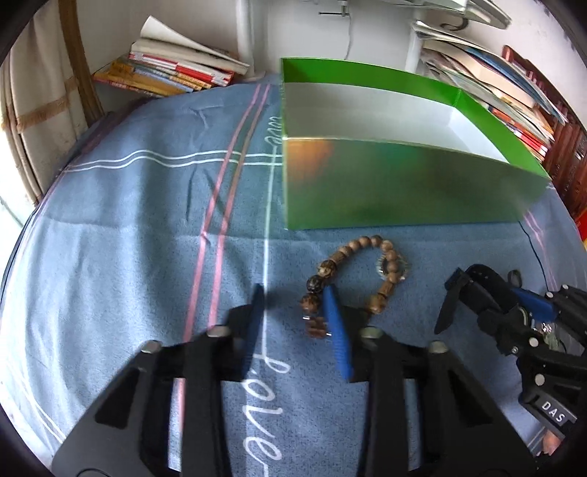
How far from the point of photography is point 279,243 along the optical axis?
14.9cm

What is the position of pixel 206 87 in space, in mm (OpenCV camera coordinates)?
(-149, -252, 311)

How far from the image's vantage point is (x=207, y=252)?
0.472 ft

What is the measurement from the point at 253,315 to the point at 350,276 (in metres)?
0.07

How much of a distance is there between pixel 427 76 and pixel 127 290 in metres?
0.61

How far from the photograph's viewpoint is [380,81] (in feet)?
0.75

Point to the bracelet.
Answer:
(352,279)

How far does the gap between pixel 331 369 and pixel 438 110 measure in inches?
14.14

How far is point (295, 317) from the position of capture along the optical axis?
0.396 feet

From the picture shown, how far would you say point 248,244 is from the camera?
148 mm

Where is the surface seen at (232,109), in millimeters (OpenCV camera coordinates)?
(-82, -168, 267)

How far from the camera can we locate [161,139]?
9.11 inches

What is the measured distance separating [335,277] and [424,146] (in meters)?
0.09

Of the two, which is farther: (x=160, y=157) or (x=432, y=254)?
(x=160, y=157)

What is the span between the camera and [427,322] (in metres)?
0.12

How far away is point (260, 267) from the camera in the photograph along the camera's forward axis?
139 mm

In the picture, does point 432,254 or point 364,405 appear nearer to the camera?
point 364,405
